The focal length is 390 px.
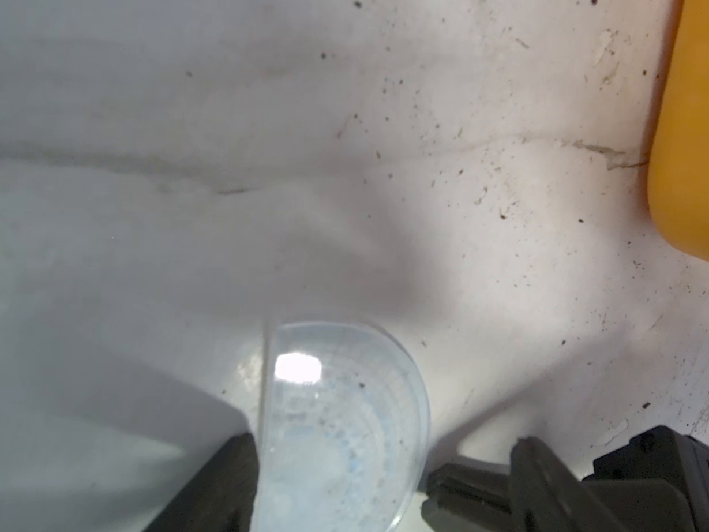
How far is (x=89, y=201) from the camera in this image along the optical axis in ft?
0.229

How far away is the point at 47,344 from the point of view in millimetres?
75

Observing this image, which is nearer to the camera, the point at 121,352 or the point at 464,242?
the point at 121,352

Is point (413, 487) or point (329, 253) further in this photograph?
point (413, 487)

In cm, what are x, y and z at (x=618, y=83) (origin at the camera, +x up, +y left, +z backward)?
(5.8, -9.0, -12.1)

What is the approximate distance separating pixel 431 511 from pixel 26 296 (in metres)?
0.133

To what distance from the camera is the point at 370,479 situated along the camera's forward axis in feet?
0.420

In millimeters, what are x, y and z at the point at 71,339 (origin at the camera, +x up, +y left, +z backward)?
(-12, 51, -76)

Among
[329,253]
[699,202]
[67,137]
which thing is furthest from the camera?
[699,202]

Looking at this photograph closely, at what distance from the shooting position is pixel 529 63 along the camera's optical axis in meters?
0.100

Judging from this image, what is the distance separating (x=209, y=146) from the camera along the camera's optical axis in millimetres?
74

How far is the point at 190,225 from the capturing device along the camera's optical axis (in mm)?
78

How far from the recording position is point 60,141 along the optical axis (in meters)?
0.065

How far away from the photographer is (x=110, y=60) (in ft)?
0.209

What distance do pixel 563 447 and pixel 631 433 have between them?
7.9cm

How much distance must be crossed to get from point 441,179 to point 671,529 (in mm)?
131

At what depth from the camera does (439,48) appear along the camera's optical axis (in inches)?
3.43

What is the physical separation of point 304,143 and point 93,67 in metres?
0.036

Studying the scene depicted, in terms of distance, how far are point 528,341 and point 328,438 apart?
8.1cm

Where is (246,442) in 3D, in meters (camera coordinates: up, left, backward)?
(-0.039, 0.025, -0.097)

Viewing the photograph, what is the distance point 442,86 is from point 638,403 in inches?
8.95

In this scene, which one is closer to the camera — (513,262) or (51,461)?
(51,461)

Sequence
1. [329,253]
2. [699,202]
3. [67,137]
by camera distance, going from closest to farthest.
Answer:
[67,137] → [329,253] → [699,202]
